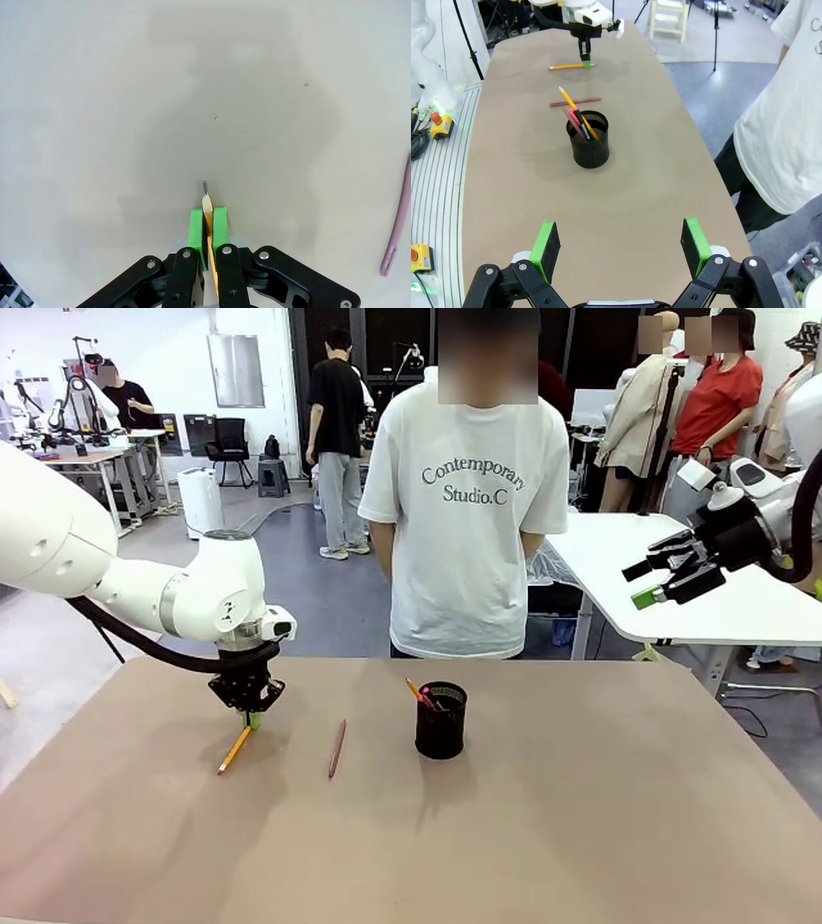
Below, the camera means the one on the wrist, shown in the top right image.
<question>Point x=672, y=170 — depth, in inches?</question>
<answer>20.1 inches</answer>
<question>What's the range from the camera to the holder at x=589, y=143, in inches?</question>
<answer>17.1 inches</answer>
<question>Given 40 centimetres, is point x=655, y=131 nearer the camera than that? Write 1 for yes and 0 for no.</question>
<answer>0</answer>
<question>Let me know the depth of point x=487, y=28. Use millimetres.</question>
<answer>2650 millimetres</answer>
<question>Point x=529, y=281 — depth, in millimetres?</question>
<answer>86 millimetres</answer>
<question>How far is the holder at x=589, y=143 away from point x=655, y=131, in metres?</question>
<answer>0.201 metres</answer>
